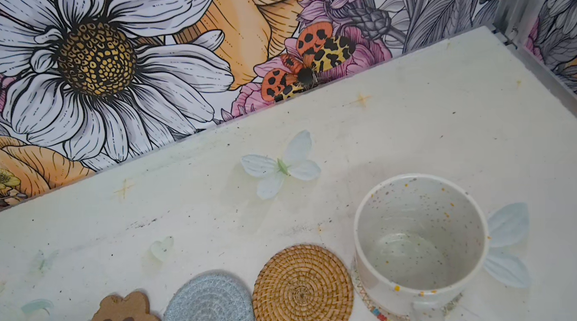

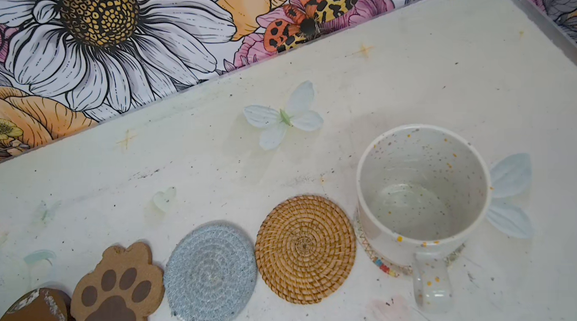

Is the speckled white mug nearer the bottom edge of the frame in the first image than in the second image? yes
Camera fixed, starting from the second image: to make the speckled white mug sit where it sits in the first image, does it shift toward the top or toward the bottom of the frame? toward the bottom
